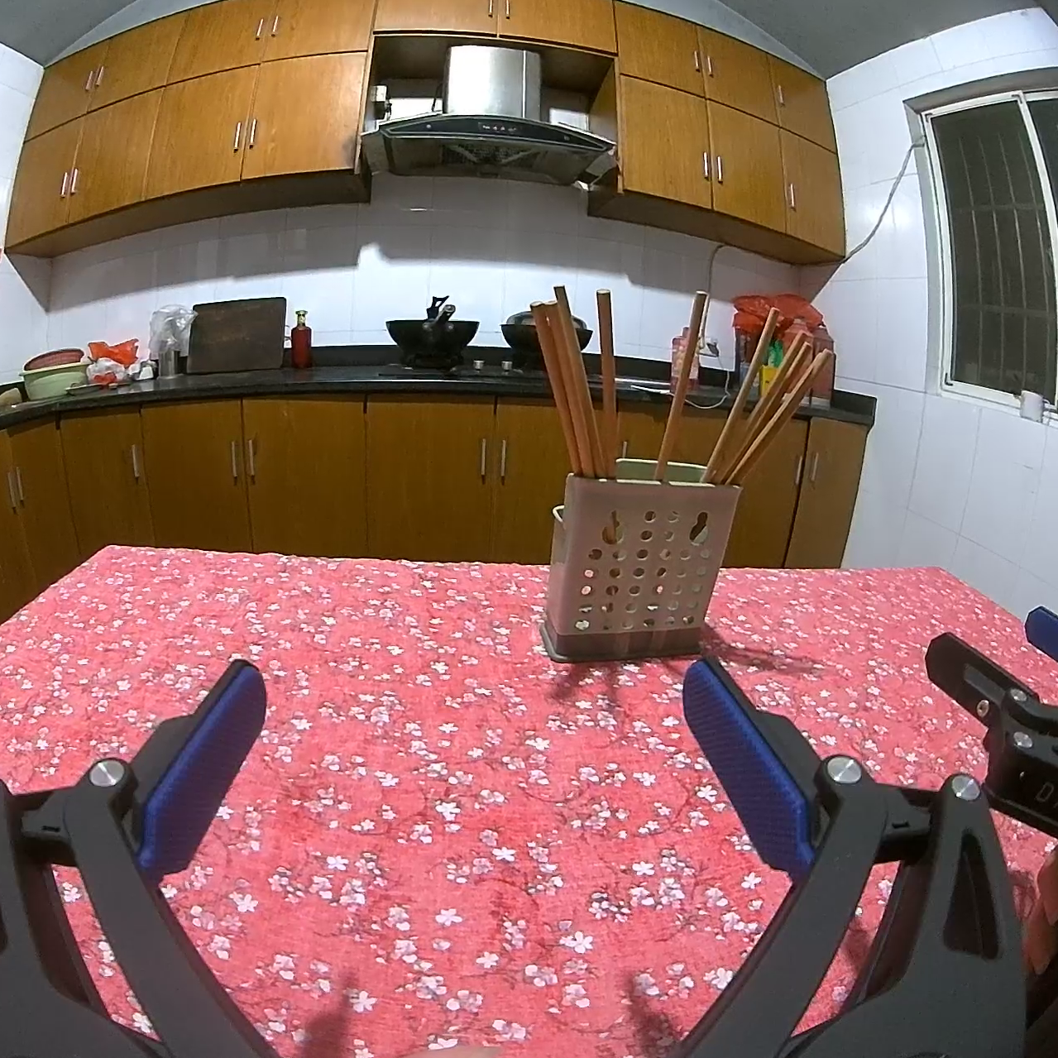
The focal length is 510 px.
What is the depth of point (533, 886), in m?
0.190
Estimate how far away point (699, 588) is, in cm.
37.0
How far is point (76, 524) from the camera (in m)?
1.431
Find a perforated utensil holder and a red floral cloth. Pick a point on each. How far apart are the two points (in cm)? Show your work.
Perforated utensil holder: at (636, 543), depth ≈ 34.4 cm
Red floral cloth: at (461, 838), depth ≈ 21.7 cm
Difference in the image plane ≈ 18.6 cm
Depth difference = 34.4 - 21.7 = 12.7 cm
Total distance = sqrt(difference in the image plane^2 + depth difference^2) = sqrt(18.6^2 + 12.7^2) = 22.5 cm
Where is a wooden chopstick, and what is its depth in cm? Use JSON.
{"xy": [613, 416], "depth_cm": 30.1}
